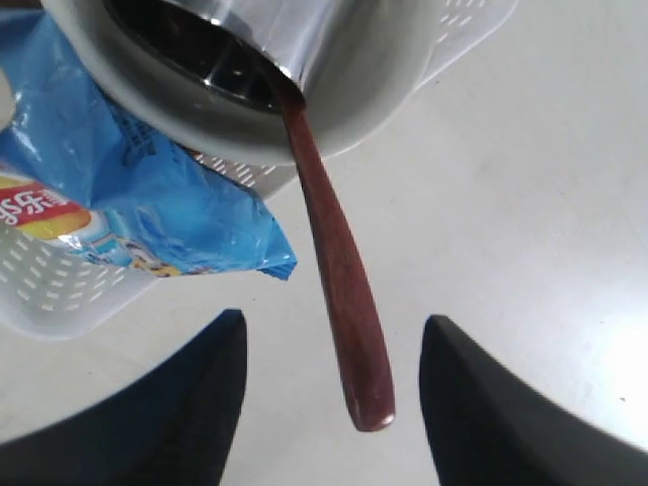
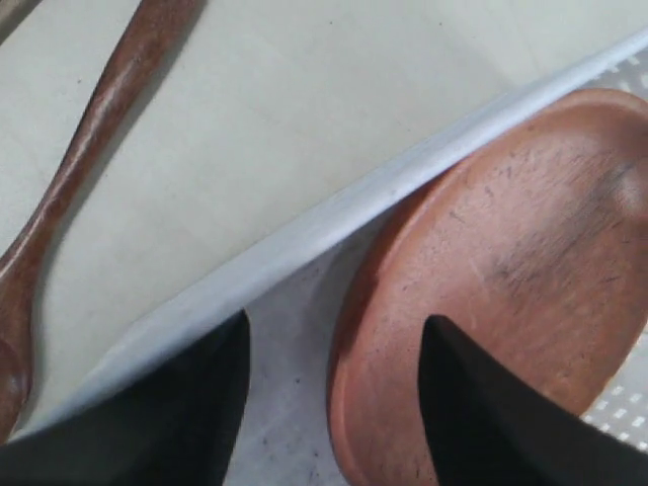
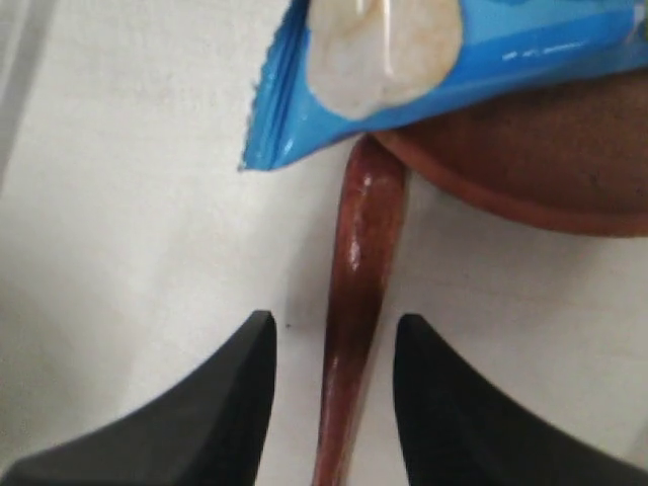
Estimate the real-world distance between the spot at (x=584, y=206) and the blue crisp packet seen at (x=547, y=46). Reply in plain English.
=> Taking depth into account, the spot at (x=584, y=206) and the blue crisp packet seen at (x=547, y=46) are 43 mm apart.
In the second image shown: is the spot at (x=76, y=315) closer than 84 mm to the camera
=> no
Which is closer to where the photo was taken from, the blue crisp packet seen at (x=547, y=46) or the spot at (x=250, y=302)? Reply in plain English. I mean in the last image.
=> Of the blue crisp packet seen at (x=547, y=46) and the spot at (x=250, y=302), nearest the camera position is the blue crisp packet seen at (x=547, y=46).
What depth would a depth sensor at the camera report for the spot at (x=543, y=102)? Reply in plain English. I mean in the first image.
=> The spot at (x=543, y=102) is at a depth of 297 mm.
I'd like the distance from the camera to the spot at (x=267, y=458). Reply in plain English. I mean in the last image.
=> The depth of the spot at (x=267, y=458) is 146 mm.
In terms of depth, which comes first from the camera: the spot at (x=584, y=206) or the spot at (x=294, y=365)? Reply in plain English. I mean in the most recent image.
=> Looking at the spot at (x=584, y=206) and the spot at (x=294, y=365), what sits nearer the lens is the spot at (x=584, y=206).
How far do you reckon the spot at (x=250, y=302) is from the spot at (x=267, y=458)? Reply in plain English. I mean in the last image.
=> The direct distance between the spot at (x=250, y=302) and the spot at (x=267, y=458) works out to 48 mm.
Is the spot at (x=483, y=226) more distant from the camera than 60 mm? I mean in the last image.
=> yes
